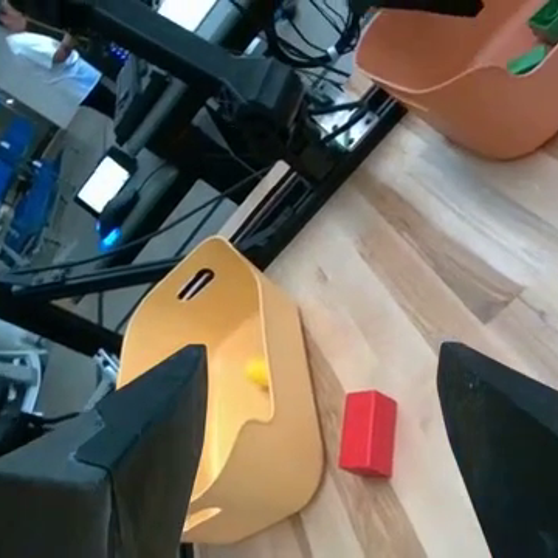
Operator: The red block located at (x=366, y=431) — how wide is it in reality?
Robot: 4.0 cm.
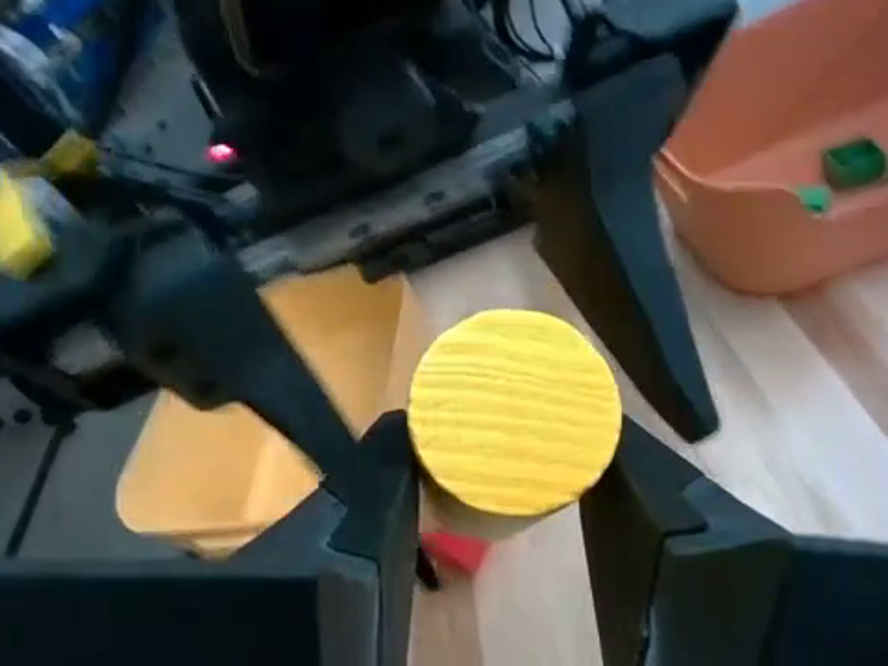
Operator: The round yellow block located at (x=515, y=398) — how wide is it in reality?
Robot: 3.0 cm.
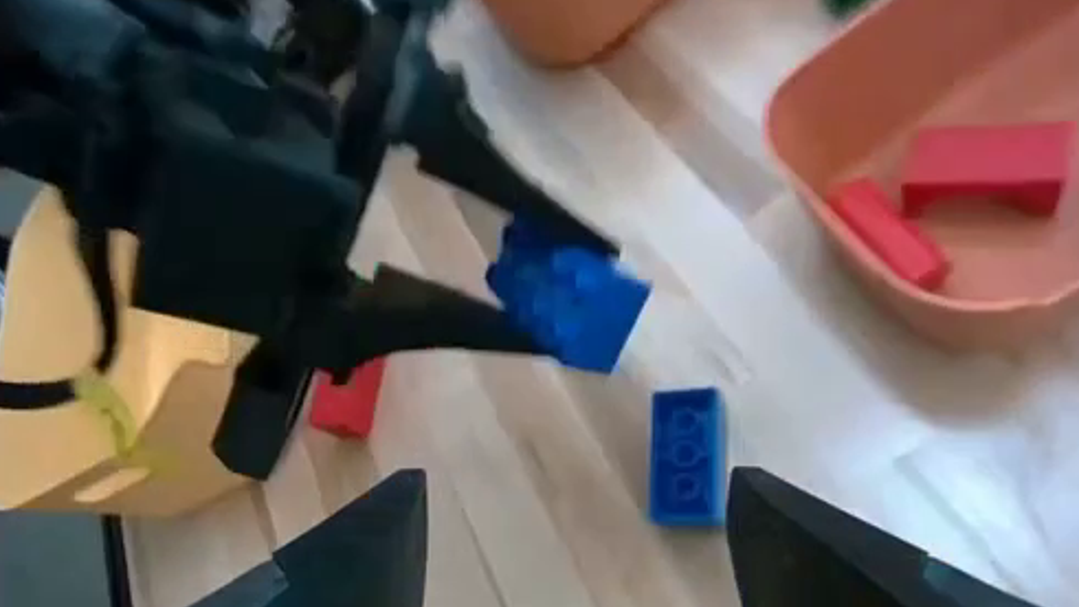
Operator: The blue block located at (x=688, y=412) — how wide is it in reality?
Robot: 3.5 cm.
